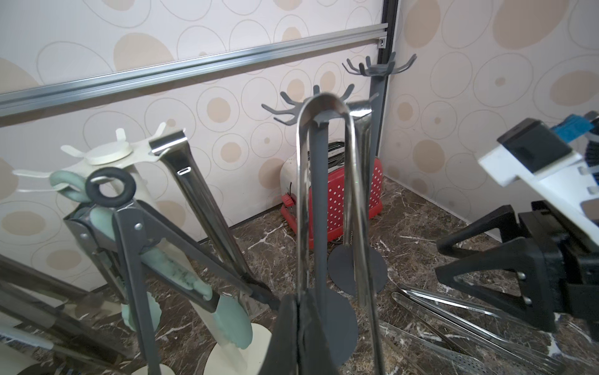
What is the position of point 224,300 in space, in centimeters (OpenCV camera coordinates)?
(-7.6, 11.1, 21.8)

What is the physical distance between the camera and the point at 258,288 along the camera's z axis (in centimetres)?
24.0

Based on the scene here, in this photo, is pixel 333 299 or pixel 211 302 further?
pixel 333 299

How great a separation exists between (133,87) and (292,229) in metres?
0.479

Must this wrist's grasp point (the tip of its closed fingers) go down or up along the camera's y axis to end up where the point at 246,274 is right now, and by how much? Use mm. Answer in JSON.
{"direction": "down", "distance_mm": 42}

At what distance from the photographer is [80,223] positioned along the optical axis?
0.439 feet

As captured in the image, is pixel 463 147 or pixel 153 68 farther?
pixel 463 147

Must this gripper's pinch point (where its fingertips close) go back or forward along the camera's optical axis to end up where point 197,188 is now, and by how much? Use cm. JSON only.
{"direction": "forward", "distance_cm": 8.5}

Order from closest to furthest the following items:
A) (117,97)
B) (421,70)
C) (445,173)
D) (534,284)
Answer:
(534,284) → (117,97) → (421,70) → (445,173)

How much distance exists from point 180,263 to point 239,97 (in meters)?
0.454

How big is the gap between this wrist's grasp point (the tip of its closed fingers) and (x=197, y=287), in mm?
139

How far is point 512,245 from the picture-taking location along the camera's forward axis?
0.562 feet

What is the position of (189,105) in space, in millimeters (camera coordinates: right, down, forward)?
(-253, -179, 493)

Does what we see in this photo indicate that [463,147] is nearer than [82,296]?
No

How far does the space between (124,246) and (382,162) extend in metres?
0.873

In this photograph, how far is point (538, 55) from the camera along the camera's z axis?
0.411m

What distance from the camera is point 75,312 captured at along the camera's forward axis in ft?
0.721

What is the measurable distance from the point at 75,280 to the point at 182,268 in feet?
1.971

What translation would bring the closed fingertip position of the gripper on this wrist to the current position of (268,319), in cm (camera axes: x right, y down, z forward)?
(-6.0, 21.0, 34.4)

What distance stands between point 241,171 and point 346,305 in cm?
43.7

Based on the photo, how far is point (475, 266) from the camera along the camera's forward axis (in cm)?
18.8

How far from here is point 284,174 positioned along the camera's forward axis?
1.842ft

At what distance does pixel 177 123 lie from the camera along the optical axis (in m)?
0.499

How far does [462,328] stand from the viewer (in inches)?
15.19

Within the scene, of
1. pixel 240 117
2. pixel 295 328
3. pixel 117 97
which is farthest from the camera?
pixel 240 117

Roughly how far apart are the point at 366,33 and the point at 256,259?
67.9 cm

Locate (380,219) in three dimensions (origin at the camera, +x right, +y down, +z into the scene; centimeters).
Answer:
(24.6, 9.0, 61.9)
